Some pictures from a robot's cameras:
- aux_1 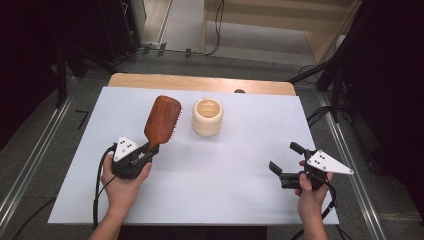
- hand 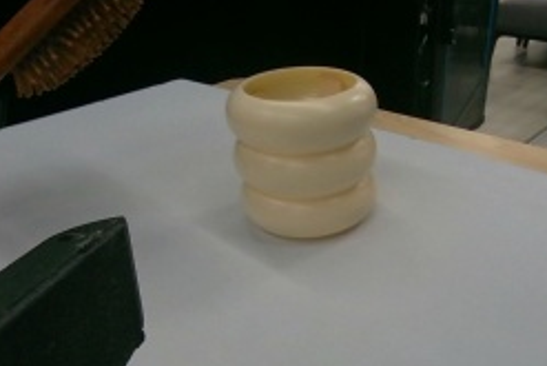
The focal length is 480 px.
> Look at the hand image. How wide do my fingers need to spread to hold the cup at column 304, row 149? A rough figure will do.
10 centimeters.
